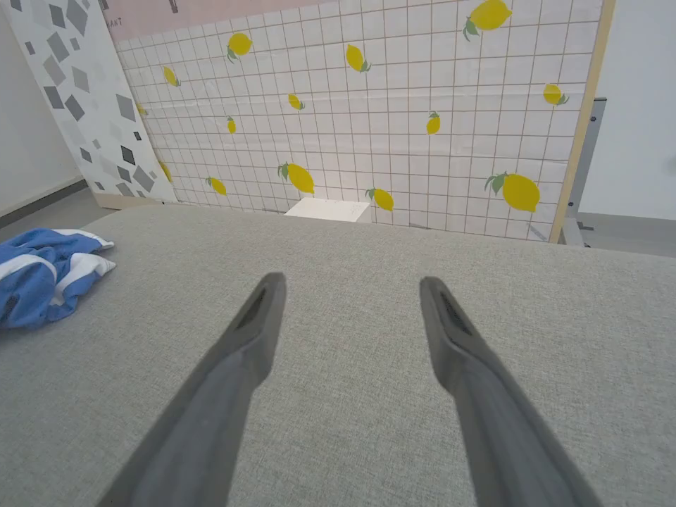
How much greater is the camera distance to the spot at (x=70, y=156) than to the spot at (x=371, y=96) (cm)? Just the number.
99.0
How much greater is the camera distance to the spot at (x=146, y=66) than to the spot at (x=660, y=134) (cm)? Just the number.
26.7
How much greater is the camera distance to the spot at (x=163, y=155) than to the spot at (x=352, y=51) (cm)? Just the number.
44.5
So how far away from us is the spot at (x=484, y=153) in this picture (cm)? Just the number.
77.6
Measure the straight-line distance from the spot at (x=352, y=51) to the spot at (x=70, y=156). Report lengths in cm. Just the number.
177.8
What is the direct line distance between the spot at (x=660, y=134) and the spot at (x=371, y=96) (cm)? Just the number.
66.4
